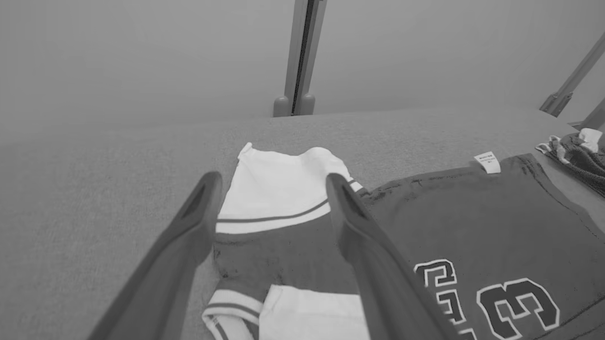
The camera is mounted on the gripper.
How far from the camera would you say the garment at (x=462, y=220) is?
In this image, the depth of the garment at (x=462, y=220) is roughly 313 millimetres.
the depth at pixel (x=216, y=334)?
The distance between the lens and pixel (x=216, y=334) is 204 millimetres.
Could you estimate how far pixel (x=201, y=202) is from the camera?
In camera coordinates, pixel (x=201, y=202) has a depth of 87 millimetres.
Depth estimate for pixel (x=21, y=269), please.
Measured from the camera, pixel (x=21, y=269) is 215 millimetres away.
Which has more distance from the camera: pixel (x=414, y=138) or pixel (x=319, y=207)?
Between pixel (x=319, y=207) and pixel (x=414, y=138), the object deeper in the scene is pixel (x=414, y=138).
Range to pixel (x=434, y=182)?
The range from the camera to pixel (x=434, y=182) is 348 millimetres.
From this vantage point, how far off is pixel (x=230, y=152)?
Relative to the camera, pixel (x=230, y=152) sits at a depth of 355 millimetres.
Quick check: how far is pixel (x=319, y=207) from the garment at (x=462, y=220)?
The distance from pixel (x=319, y=207) to the garment at (x=462, y=220) is 159 millimetres.
